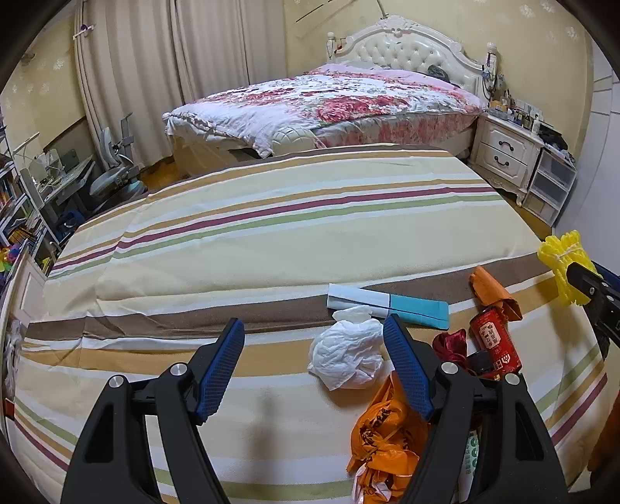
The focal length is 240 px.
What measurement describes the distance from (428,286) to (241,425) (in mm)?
171

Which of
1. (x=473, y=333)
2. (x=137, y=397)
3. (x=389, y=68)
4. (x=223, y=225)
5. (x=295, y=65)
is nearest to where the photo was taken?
(x=137, y=397)

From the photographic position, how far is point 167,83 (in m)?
1.576

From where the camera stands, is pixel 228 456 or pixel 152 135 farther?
pixel 152 135

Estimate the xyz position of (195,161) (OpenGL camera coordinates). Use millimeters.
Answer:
(-761, 637, -1301)

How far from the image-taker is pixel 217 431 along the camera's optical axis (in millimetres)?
114

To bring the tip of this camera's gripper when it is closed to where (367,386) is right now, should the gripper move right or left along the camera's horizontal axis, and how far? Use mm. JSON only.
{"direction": "right", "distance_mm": 34}

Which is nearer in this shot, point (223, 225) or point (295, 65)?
point (223, 225)

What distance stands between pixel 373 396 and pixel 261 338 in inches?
3.38

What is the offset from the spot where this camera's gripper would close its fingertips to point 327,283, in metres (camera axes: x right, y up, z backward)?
(0.011, 0.017, -0.056)

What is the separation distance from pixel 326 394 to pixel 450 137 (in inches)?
54.40

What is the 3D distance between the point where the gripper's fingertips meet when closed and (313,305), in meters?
0.044

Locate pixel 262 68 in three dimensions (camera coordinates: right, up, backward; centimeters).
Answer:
(-62.1, 234.6, -216.1)

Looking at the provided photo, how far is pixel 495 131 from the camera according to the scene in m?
1.103

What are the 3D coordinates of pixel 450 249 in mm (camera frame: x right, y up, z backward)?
(129, 10, -198)

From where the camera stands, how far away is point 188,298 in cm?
18.5

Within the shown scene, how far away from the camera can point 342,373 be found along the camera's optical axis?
116mm

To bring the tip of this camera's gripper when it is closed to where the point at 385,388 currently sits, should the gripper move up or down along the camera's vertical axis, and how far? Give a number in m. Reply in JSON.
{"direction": "down", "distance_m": 0.033}

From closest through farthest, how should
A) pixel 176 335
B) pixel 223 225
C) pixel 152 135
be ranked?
pixel 176 335
pixel 223 225
pixel 152 135

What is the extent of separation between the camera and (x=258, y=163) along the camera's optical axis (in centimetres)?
34.8

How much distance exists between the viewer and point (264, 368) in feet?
0.472

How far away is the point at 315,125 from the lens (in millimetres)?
517

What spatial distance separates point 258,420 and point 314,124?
23.14 inches

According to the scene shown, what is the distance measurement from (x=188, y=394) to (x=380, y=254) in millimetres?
179

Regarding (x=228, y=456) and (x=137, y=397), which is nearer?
(x=137, y=397)

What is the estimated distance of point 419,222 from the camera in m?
0.226

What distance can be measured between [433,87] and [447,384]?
1744mm
